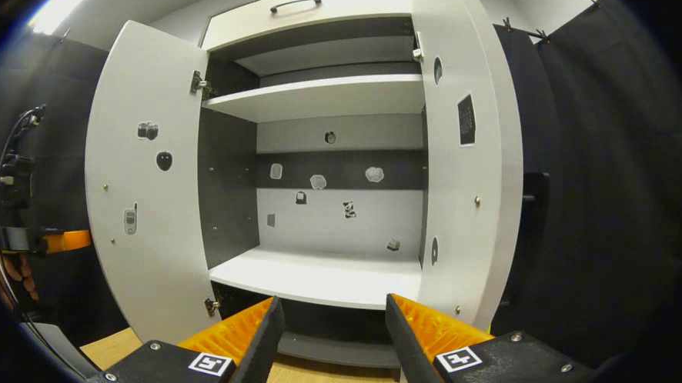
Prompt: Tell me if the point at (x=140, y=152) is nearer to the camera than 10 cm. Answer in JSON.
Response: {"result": false}

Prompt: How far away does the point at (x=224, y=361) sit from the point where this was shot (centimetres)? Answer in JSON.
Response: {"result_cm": 6.3}

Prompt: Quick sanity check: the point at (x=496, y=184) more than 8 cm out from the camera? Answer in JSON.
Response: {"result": true}

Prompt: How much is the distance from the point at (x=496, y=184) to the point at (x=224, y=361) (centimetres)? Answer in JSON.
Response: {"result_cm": 16.2}

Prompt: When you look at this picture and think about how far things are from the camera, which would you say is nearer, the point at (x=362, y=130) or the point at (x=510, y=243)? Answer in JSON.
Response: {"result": "point at (x=510, y=243)"}

